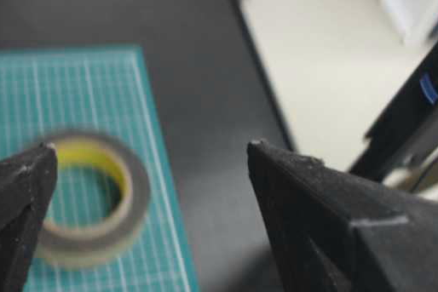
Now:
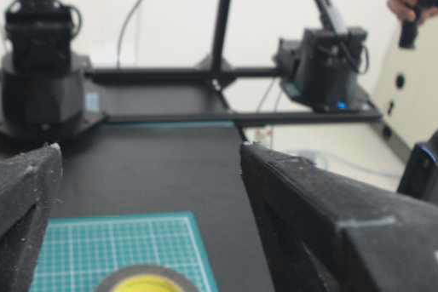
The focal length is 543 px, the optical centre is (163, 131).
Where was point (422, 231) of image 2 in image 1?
on the gripper
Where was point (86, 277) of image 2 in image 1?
[3, 143]
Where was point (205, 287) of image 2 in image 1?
[154, 158]
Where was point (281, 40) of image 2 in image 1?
out of view
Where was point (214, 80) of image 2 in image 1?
out of view
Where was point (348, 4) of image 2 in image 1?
out of view
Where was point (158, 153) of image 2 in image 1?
out of view
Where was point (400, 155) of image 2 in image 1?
out of view
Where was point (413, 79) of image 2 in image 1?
out of view
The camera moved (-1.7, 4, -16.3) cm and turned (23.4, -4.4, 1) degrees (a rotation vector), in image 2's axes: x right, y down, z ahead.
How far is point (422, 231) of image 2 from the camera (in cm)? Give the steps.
Match in image 1: it moves with the camera, so can't triangulate
Depth ≈ 9.2 cm
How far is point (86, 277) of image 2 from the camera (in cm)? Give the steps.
Match in image 1: (3, 143)
Lens distortion: small
Corrected for the turn = (3, 143) rotated by (-23.4, 4.4, -1) degrees = (37, 380)
Disparity in y = 380 - 277 = 103 px
Pixels from centre = 380 - 131 = 249 px
Depth = (focal length * move down - pixels from centre * move ahead) / disparity = (543 * 4 - 249 * (-16.3)) / 103 = (2172 - (-4058.7)) / 103 = 6230.7 / 103 = 60.5 cm
